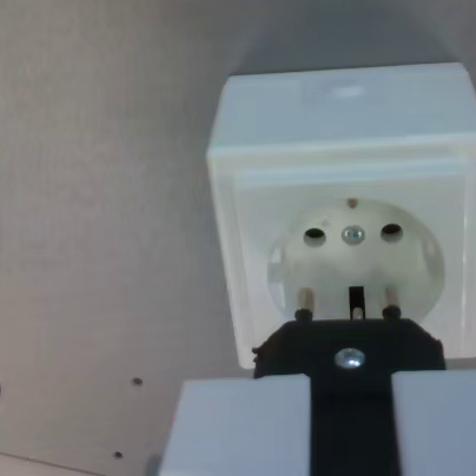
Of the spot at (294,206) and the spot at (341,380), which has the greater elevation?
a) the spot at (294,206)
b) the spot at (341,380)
b
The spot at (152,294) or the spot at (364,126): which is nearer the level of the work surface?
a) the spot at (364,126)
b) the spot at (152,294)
b
